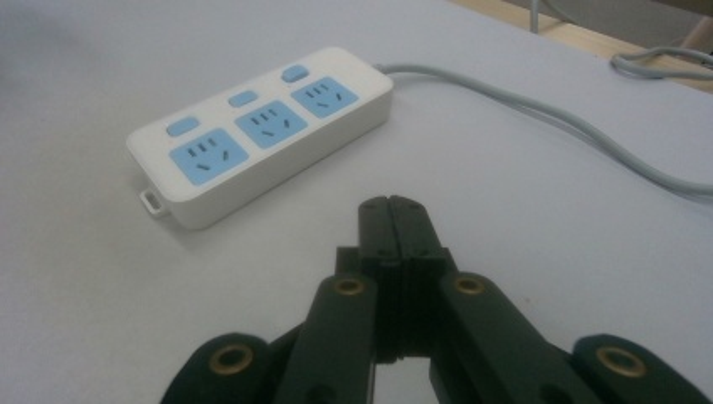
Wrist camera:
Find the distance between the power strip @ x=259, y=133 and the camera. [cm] It's 22.0cm away.
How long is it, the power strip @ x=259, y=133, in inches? Roughly 7.0in.
